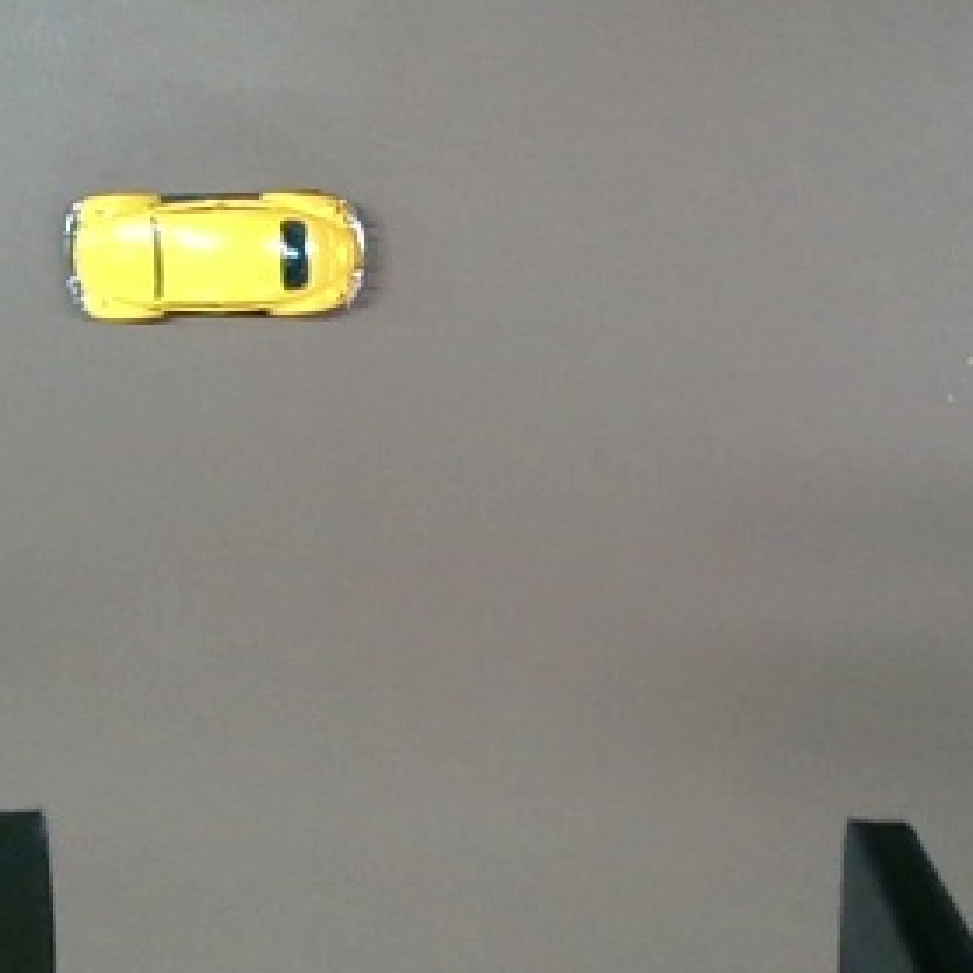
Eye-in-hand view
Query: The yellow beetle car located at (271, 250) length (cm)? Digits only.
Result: 10.9
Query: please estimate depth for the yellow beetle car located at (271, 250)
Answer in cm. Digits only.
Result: 48.9
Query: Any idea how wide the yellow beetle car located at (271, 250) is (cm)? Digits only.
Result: 4.2
